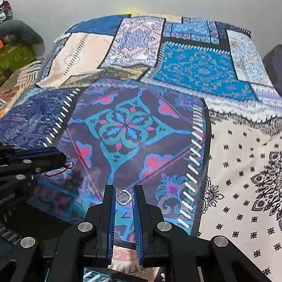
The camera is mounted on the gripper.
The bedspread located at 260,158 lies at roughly 185mm from the camera.
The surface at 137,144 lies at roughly 215mm from the camera.
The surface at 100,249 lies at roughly 60mm from the camera.
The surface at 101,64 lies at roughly 517mm from the camera.
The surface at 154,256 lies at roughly 63mm from the camera.
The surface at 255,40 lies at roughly 1067mm from the camera.
